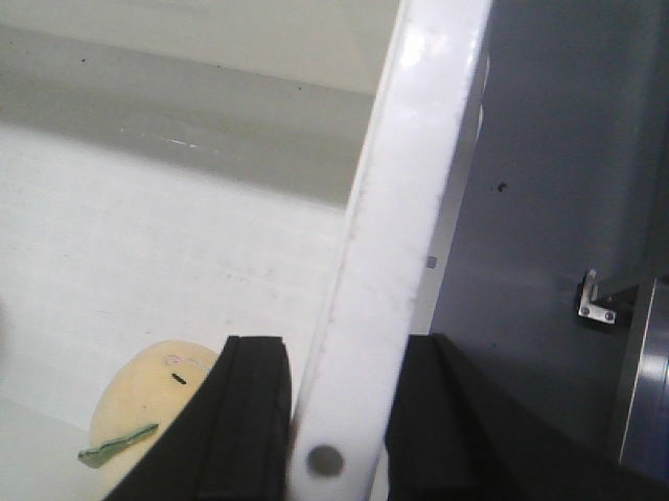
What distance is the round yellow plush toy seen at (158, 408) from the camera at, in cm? 30.6 cm.
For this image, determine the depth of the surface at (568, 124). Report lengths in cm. 120.2 cm.
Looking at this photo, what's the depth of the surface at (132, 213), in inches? 13.2 in.
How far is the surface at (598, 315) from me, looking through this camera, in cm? 106.6 cm.
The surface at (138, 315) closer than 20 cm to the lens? No.
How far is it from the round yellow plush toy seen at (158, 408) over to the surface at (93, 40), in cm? 26.8 cm.
